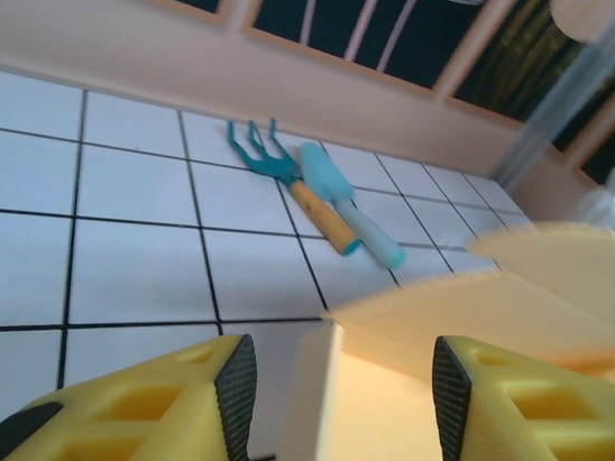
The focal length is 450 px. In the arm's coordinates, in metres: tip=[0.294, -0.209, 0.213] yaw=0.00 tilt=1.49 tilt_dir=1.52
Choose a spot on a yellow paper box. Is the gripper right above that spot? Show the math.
Yellow paper box: pixel (578, 301)
Going straight down, the gripper lands: below the image
Offset right in the image ≈ 0.111 m
Offset up in the image ≈ 0.068 m
Image right, in the arm's axes = (cos(yaw), sin(yaw)) = (cos(0.00), sin(0.00)) = (1.000, 0.000)
Image up, in the arm's axes = (-sin(yaw), cos(yaw)) = (0.000, 1.000)
Move = offset right · image right + offset up · image up = 0.111 · (1.000, 0.000) + 0.068 · (0.000, 1.000) = (0.111, 0.068) m
Goal = tip + move = (0.294, -0.209) + (0.111, 0.068) = (0.405, -0.141) m
Length of the move = √(0.111² + 0.068²) = 0.130 m
Lined up (within 0.02 m)? 0.130 ≥ 0.02, so no
